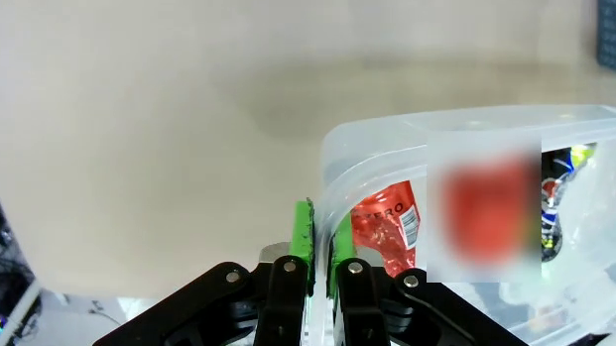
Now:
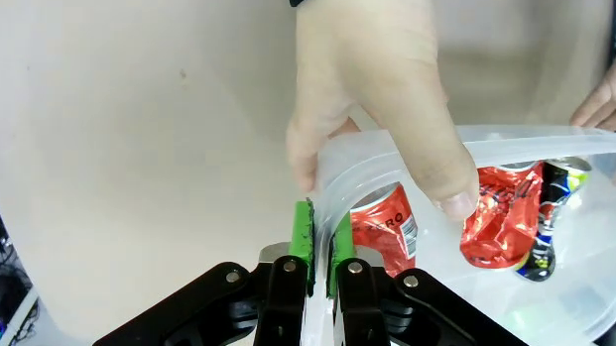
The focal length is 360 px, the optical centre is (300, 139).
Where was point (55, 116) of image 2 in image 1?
[37, 18]
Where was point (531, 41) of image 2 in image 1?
out of view
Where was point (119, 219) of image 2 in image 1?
[94, 123]
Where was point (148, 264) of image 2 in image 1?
[123, 177]
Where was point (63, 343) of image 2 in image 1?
[69, 342]
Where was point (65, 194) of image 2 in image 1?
[43, 103]
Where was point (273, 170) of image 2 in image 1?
[251, 48]
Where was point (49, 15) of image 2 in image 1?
out of view
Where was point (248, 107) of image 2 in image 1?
out of view
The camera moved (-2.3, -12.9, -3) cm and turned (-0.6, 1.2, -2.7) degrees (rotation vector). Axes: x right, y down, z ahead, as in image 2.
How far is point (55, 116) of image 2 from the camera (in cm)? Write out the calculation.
In image 1: (37, 18)
Lens distortion: too large to triangulate
Estimated depth ≈ 33.7 cm
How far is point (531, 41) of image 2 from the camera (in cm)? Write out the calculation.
In image 1: out of view, so can't triangulate
Estimated depth ≈ 34.0 cm
